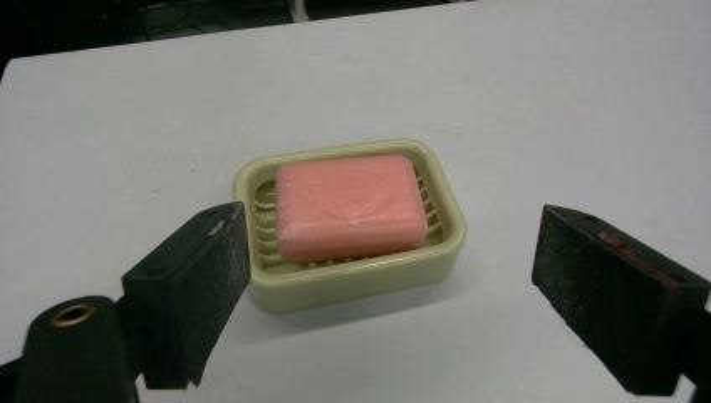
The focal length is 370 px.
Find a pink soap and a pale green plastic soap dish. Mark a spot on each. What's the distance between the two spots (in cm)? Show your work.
Pink soap: pixel (349, 200), depth ≈ 18.5 cm
Pale green plastic soap dish: pixel (292, 287), depth ≈ 17.8 cm
Difference in the image plane ≈ 5.1 cm
Depth difference = 18.5 − 17.8 = 0.7 cm
Straight-line distance = √(difference in the image plane² + depth difference²) = √(5.1² + 0.7²) = 5.1 cm
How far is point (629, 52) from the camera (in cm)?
35.4
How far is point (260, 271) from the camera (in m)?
0.178
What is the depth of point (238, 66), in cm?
31.5
